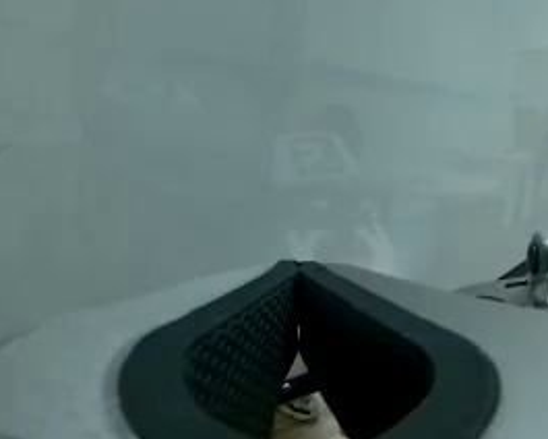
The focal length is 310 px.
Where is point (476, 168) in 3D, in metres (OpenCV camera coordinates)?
(0.178, -0.035, 0.244)

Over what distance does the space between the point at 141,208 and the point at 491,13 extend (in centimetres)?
33.3

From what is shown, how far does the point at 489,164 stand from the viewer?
0.830 ft

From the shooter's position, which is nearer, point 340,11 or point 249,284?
point 249,284

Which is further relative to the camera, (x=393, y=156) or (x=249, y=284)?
(x=393, y=156)

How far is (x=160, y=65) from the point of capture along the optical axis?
126 millimetres

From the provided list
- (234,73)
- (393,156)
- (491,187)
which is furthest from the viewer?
(491,187)

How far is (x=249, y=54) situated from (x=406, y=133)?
0.122 metres

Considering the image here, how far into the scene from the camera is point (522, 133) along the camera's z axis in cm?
27.7

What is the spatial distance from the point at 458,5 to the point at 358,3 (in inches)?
4.57

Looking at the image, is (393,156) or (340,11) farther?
(393,156)

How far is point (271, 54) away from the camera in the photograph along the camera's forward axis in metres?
0.144

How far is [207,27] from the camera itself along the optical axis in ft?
0.418

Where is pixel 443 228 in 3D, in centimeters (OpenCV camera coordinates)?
(13.6, 1.4, 24.1)

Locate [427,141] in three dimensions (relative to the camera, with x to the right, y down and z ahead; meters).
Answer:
(0.112, -0.051, 0.207)

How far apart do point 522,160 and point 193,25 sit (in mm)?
356

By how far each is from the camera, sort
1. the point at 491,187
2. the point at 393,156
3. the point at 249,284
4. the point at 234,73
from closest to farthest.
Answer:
the point at 249,284 < the point at 234,73 < the point at 393,156 < the point at 491,187

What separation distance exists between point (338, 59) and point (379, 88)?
0.037m

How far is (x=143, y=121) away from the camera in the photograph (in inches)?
5.26

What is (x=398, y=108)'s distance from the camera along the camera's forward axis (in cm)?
18.8

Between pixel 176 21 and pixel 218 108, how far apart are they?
1.83 inches

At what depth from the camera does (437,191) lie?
22.6 cm

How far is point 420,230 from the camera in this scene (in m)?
0.230
